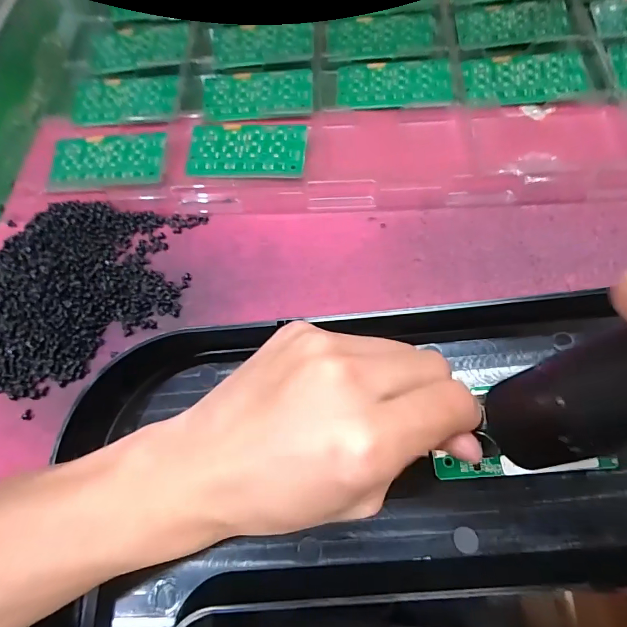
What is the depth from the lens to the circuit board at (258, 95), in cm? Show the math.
Edge pixels: (202, 99), (313, 91)
Actual span across the view ≈ 9.5 cm
Span in the image = √((313 - 202)² + (99 - 91)²) = 111 px
Focal length ≈ 420 px
Distance from the camera = focal length × actual span / span in the image = 420 × 9.5 / 111 = 35.9 cm
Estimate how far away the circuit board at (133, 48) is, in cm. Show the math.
Edge pixels: (89, 54), (188, 39)
Actual span across the view ≈ 9.4 cm
Span in the image = √((188 - 89)² + (54 - 39)²) = 100 px
Distance from the camera = focal length × actual span / span in the image = 420 × 9.4 / 100 = 39.5 cm
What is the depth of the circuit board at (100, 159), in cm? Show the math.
Edge pixels: (51, 164), (164, 156)
Actual span across the view ≈ 9.0 cm
Span in the image = √((164 - 51)² + (164 - 156)²) = 113 px
Distance from the camera = focal length × actual span / span in the image = 420 × 9.0 / 113 = 33.5 cm
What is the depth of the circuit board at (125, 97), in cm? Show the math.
Edge pixels: (72, 102), (178, 97)
Actual span across the view ≈ 9.2 cm
Span in the image = √((178 - 72)² + (102 - 97)²) = 106 px
Distance from the camera = focal length × actual span / span in the image = 420 × 9.2 / 106 = 36.5 cm
